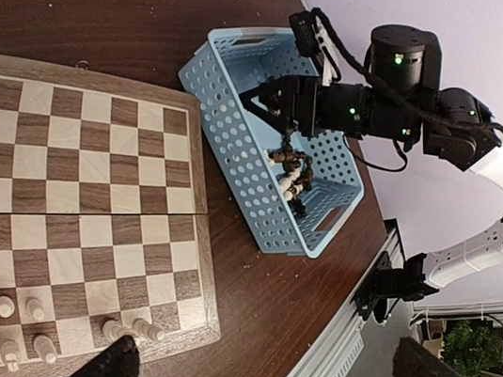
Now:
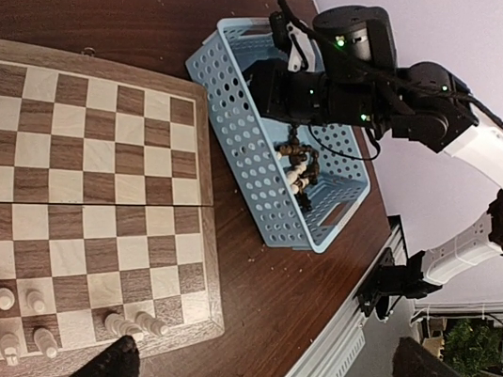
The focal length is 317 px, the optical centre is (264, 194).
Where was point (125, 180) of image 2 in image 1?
[120, 189]
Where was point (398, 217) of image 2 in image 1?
[394, 221]
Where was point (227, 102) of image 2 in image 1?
[220, 112]
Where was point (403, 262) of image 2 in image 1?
[400, 265]
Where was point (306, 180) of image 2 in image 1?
[300, 187]
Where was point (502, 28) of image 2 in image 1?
[493, 30]
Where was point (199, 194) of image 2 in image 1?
[193, 202]
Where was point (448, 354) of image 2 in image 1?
[449, 356]
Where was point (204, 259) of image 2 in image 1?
[199, 266]
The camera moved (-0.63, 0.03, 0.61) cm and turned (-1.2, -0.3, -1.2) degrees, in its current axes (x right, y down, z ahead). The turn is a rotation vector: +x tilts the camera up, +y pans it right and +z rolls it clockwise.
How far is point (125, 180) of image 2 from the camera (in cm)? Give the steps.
In image 1: (120, 189)
Lens distortion: too large to triangulate
Depth ≈ 27.0 cm
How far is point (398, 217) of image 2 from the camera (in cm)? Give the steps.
In image 1: (394, 221)
Lens distortion: too large to triangulate
Depth ≈ 82.0 cm
